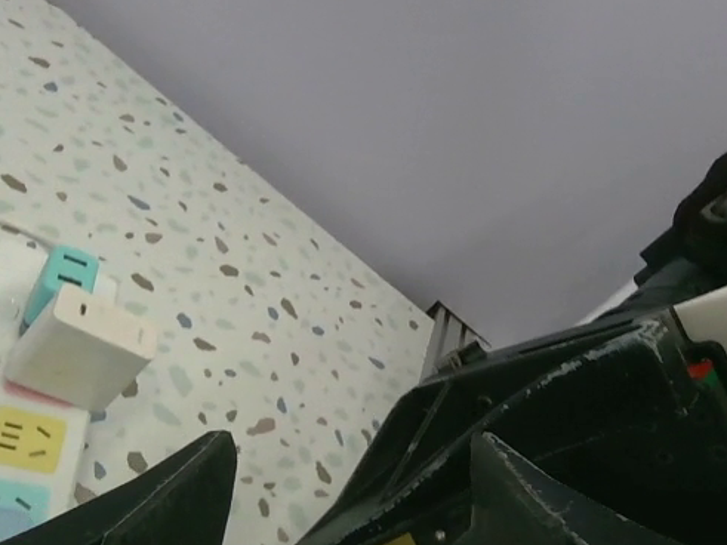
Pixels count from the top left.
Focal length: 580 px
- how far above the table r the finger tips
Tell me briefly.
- The fingertips are 22.5 centimetres off the table.
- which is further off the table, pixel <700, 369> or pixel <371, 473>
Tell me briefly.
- Of pixel <700, 369> and pixel <371, 473>, pixel <700, 369> is higher.
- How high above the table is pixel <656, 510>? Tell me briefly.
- Relative to the table, the height of pixel <656, 510> is 25.9 centimetres.
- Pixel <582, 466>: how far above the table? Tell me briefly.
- Pixel <582, 466> is 24.9 centimetres above the table.
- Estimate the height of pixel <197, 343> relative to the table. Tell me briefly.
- Pixel <197, 343> is 0.0 centimetres above the table.
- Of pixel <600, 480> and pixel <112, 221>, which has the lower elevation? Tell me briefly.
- The one that's lower is pixel <112, 221>.
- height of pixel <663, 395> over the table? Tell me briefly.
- Measured up from the table, pixel <663, 395> is at 28.6 centimetres.
